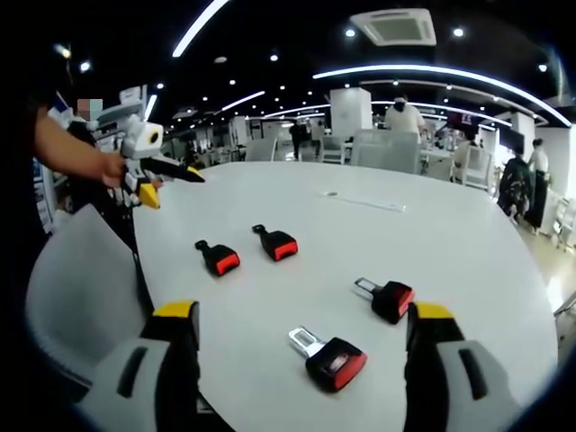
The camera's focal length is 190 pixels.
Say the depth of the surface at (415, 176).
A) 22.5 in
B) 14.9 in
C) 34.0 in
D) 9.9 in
C)
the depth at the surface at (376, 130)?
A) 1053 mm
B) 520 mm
A)
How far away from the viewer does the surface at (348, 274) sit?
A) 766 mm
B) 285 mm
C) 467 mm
B)
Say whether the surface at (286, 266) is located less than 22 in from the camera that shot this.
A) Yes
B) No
A)
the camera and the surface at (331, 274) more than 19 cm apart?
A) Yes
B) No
A)
